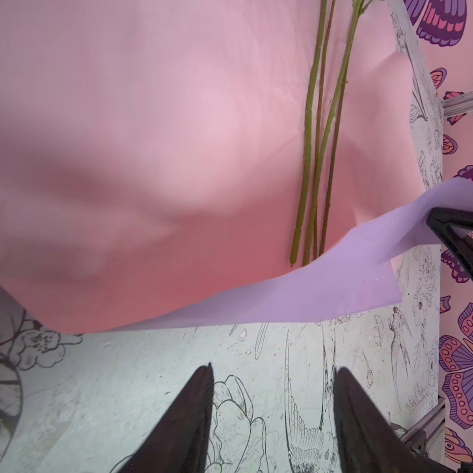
[INFO] Image-frame vertical shift to point the fingers at the pink paper near column 107, row 123: up
[INFO] the pink paper near column 107, row 123 depth along approach from the fingertips: 7.8 centimeters
[INFO] the pink paper near column 107, row 123 lateral position vs fingertips: 7.9 centimeters to the left
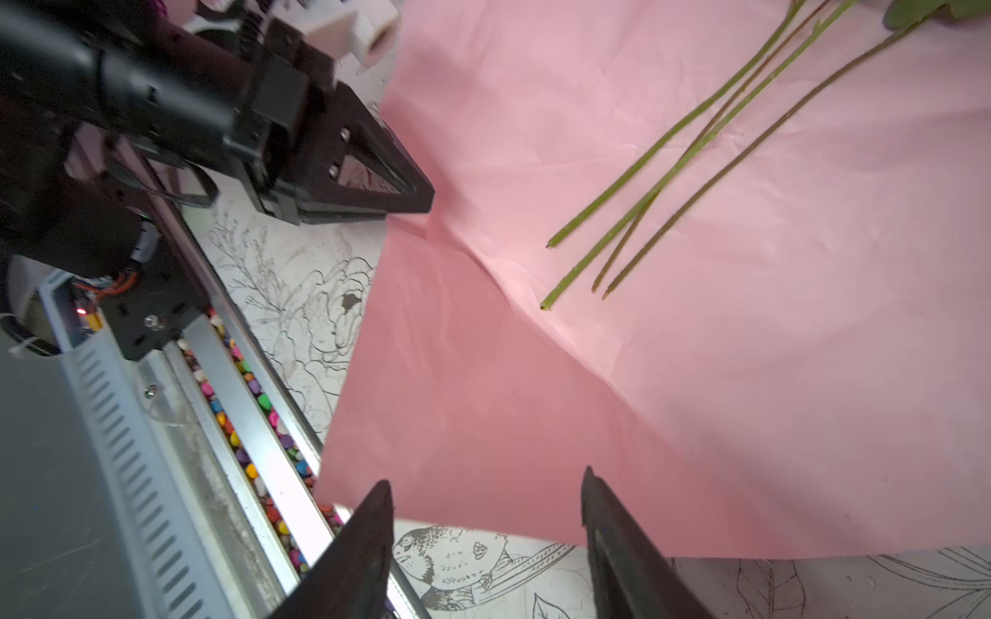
[INFO] the pink wrapping paper near column 769, row 390 depth along approach from the fingertips: 10.8 centimeters
[INFO] the pink wrapping paper near column 769, row 390 lateral position vs fingertips: 17.9 centimeters to the right
